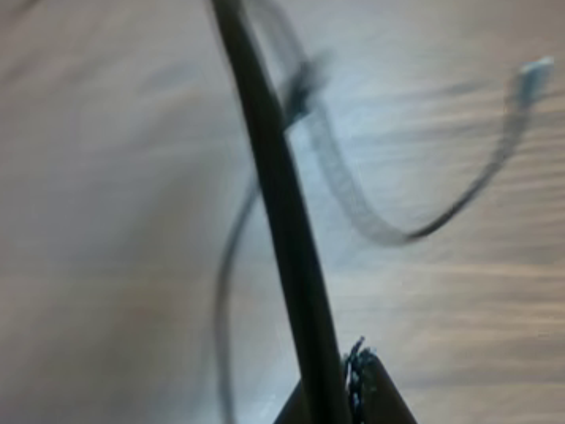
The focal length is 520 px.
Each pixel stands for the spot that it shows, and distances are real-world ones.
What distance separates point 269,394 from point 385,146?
17.1cm

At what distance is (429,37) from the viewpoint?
324 mm

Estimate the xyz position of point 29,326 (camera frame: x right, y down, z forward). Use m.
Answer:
(-0.140, 0.064, 0.311)

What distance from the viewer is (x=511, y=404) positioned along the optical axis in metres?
0.339

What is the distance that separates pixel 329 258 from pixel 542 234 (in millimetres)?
150

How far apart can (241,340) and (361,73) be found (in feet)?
0.598

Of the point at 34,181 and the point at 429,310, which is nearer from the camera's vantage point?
the point at 34,181

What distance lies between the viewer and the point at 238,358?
32.2 cm

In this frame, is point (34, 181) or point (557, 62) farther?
point (557, 62)

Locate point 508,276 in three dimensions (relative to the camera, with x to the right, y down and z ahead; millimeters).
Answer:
(154, 44, 335)

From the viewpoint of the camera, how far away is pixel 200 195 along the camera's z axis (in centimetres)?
31.6

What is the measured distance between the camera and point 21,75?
0.305 m

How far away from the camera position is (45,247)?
1.018ft

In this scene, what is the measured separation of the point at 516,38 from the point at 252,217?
21.5cm

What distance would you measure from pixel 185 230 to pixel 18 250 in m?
0.091

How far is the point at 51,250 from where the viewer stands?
0.310 meters

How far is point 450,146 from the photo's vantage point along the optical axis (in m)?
0.328

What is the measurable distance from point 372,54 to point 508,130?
10.6 centimetres

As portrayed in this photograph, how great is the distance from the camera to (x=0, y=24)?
303 mm

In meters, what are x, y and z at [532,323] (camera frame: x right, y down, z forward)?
(0.173, 0.078, 0.338)
